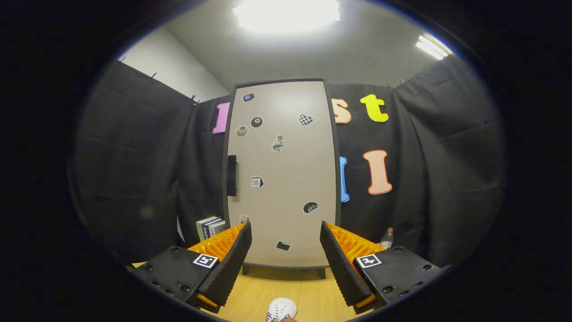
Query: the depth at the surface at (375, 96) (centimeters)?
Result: approximately 96.7 centimeters
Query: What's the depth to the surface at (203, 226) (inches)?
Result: approximately 26.4 inches
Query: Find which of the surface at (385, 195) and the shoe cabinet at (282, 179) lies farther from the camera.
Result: the surface at (385, 195)
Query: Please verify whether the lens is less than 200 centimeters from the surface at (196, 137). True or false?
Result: true
